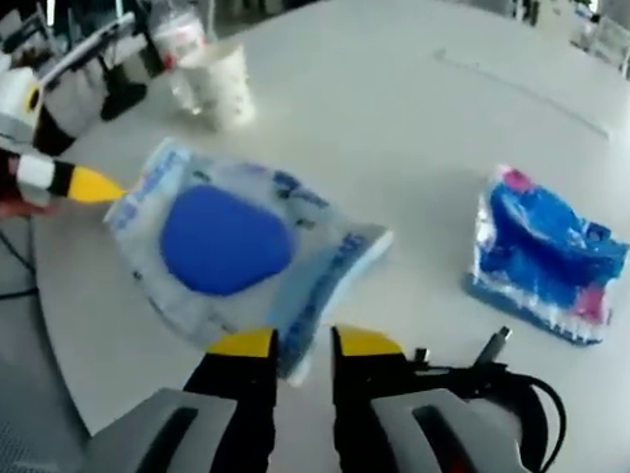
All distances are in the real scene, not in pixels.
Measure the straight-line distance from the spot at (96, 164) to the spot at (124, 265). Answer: 20.0 cm
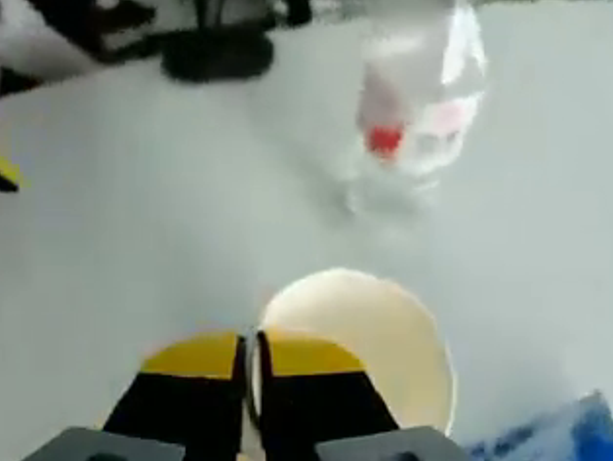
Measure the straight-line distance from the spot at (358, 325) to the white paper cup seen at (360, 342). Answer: 0.6 cm
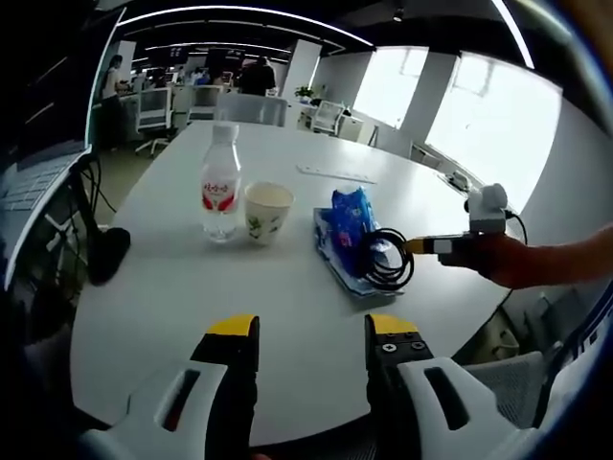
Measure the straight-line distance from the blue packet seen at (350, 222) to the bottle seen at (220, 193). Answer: 21.7 cm
